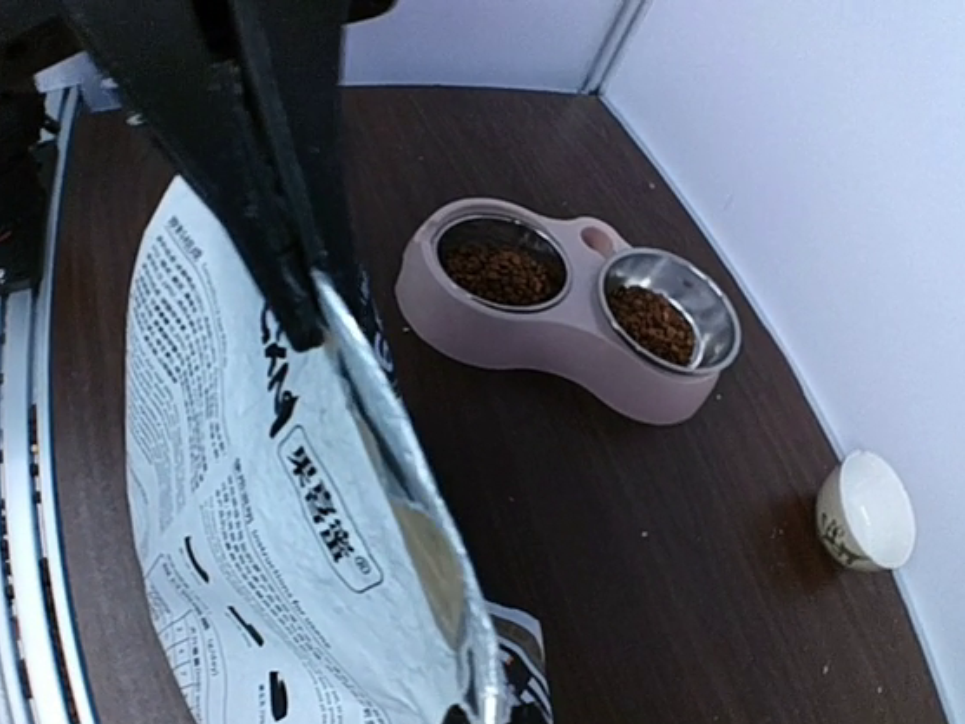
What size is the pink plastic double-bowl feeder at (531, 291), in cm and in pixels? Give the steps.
Physical span ≈ 29.0 cm
Edges: (406, 249), (733, 359)
Span in pixels = √((733 − 406)² + (359 − 249)²) = 345 px
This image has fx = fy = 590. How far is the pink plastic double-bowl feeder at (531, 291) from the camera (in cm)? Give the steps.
Depth = focal length × physical span / span in pixels = 590 × 29.0 / 345 = 49.6 cm
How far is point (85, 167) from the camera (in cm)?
45.8
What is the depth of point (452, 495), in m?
0.42
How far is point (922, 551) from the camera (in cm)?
50.4
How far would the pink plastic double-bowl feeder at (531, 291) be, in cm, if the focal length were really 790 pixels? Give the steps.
Depth = focal length × physical span / span in pixels = 790 × 29.0 / 345 = 66.4 cm
